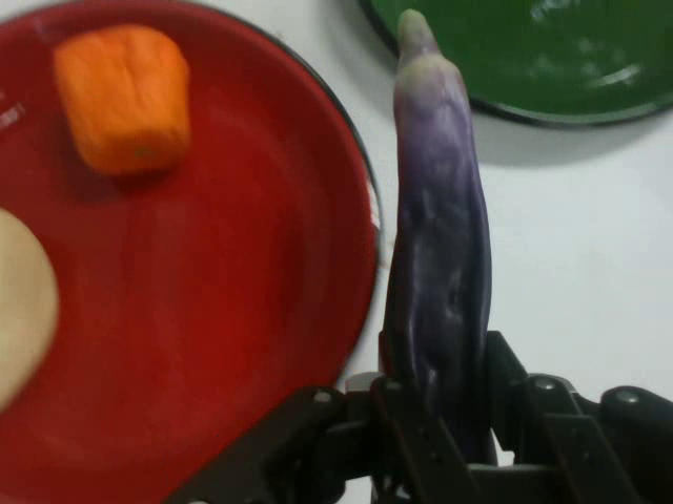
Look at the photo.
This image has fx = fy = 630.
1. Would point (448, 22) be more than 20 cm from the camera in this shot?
yep
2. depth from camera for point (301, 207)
31.9 cm
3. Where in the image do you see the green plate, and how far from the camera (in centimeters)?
(525, 54), 33.4 cm
